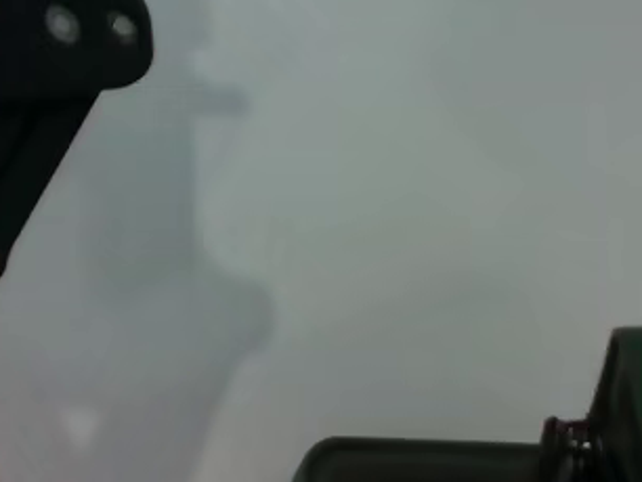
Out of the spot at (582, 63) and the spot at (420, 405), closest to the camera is the spot at (420, 405).
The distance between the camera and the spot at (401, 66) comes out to 36.8 cm.
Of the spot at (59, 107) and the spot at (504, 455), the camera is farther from the spot at (504, 455).
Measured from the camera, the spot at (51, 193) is 31.8 cm away.
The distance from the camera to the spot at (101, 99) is 33.5 cm.
